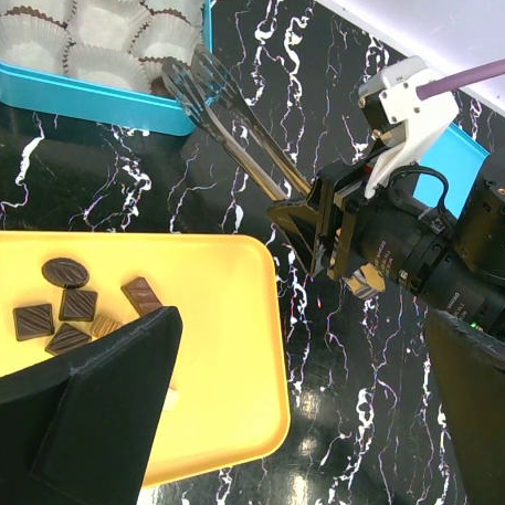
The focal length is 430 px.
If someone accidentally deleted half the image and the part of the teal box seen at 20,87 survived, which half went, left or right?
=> right
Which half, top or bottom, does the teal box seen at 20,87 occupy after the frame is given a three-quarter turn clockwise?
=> bottom
